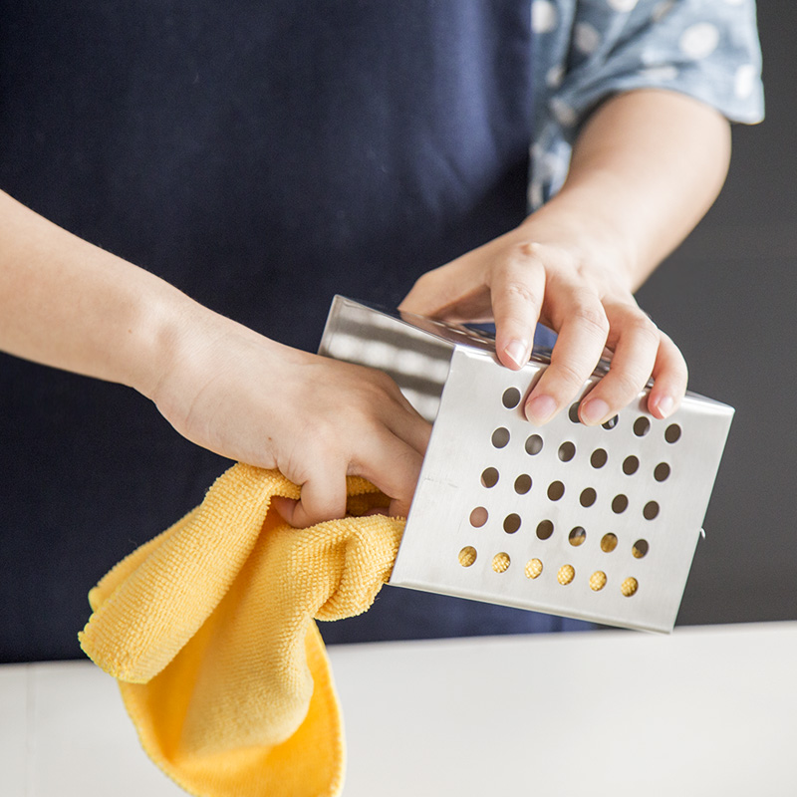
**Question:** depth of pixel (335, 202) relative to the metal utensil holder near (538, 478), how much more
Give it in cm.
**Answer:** Pixel (335, 202) sits 24.5 cm further back.

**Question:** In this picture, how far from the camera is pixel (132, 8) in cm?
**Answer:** That's 74.8 cm.

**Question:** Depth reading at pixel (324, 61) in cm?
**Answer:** Roughly 77.9 cm.

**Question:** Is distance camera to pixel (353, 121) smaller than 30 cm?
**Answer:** Nope

